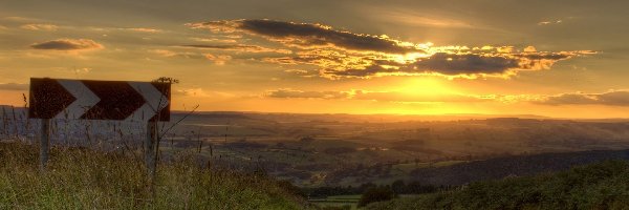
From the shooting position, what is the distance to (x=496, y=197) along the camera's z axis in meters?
17.1

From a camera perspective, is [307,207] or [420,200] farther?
[420,200]

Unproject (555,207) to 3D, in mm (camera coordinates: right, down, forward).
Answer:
(6210, 2638, 14453)

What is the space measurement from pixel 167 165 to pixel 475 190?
11.8 metres

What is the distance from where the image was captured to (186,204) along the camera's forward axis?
22.0ft

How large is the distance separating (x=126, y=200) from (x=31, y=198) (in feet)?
5.94

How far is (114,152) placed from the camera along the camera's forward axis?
9.41 m

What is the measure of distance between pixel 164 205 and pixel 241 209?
4.72 ft

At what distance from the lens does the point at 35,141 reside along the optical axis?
10930 mm

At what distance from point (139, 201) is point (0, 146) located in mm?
10014

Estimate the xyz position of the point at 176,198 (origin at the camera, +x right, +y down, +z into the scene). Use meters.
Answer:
(-1.82, 1.24, 7.40)

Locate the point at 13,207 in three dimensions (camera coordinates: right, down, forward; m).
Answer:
(-4.21, 1.43, 7.82)

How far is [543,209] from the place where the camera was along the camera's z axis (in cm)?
1462

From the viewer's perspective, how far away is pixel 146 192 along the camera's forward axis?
7797mm

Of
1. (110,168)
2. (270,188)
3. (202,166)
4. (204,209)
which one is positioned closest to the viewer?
(204,209)

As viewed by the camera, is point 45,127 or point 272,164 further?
point 272,164

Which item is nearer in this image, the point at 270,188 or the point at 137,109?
the point at 137,109

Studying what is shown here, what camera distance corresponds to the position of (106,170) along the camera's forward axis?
8273mm

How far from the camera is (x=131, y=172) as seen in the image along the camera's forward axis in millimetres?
8688

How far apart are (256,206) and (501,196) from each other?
9281mm

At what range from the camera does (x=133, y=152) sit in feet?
28.1

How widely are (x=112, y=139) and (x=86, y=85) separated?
1.41 meters

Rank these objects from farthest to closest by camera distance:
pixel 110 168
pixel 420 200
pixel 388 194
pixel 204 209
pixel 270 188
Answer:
pixel 388 194
pixel 420 200
pixel 270 188
pixel 110 168
pixel 204 209
